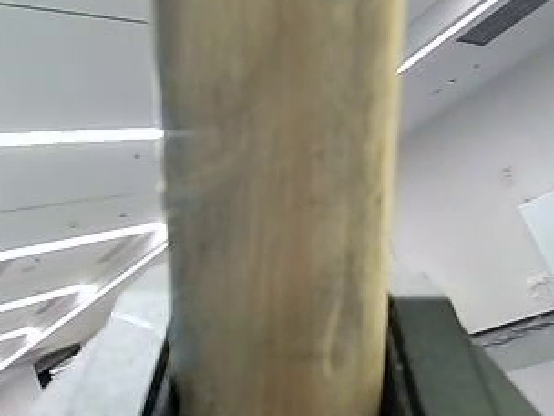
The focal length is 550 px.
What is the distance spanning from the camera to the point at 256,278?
0.060 meters

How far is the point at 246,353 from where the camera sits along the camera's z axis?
0.201ft

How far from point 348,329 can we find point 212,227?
0.74 inches

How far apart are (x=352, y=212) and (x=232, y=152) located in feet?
0.047

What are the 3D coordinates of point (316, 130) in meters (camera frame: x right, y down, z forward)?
(0.004, -0.008, 0.058)

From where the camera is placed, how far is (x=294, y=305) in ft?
0.197

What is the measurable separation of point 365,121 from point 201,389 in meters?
0.035

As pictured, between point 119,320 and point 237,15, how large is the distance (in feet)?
0.134

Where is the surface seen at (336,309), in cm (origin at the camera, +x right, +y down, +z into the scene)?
(0.7, 1.1, 6.0)

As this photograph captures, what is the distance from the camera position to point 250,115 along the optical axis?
0.058 m

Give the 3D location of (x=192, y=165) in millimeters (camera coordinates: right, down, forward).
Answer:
(-9, -5, 59)

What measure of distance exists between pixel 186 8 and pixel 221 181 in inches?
0.69

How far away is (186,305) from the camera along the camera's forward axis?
61 millimetres

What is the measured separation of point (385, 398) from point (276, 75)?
0.039 meters

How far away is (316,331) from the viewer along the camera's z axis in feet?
0.198

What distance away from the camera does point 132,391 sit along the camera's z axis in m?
0.061

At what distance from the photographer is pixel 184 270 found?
6.1 cm

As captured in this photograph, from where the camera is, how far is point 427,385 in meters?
0.060
